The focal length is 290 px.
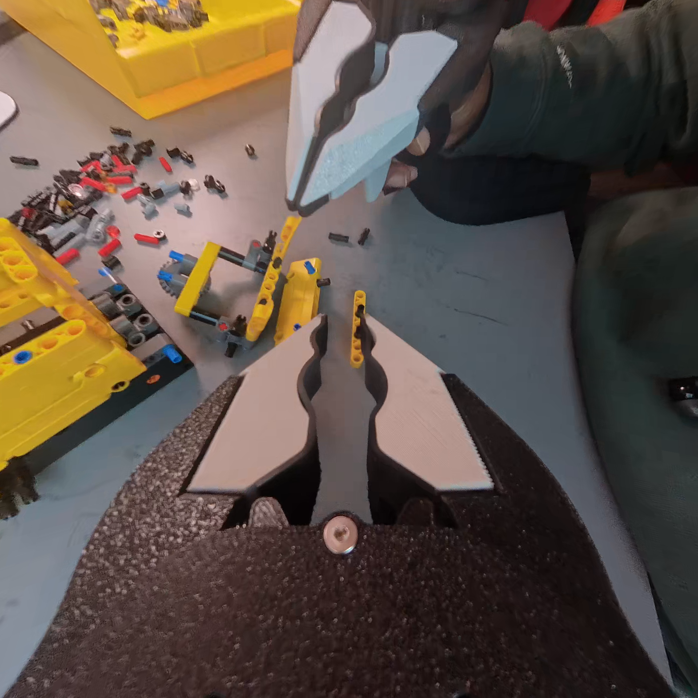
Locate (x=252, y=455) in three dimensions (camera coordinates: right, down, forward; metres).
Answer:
(-0.023, 0.026, 0.070)

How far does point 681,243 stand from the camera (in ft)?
0.570

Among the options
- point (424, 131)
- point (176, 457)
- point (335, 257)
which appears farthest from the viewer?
point (335, 257)

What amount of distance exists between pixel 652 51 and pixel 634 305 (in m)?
0.209

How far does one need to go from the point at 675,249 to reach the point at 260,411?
0.825 ft

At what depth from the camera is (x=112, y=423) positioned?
158 millimetres

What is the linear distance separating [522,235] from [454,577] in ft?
0.953

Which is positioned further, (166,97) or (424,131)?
(166,97)

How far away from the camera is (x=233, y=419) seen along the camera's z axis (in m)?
0.080

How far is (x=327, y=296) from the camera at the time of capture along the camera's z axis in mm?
210

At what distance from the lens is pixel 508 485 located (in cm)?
6.4

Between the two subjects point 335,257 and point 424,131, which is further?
point 335,257

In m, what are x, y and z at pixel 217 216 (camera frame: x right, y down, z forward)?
(-0.103, -0.105, 0.231)

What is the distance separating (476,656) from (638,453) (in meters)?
0.185

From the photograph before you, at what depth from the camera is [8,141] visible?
240 mm

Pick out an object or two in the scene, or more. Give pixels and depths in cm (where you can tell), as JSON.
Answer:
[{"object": "thin yellow beam", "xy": [358, 328]}, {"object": "small yellow frame assembly", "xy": [226, 291], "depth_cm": 20.2}]

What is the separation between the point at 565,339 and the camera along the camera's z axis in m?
0.217

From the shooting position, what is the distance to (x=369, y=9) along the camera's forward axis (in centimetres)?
13.9
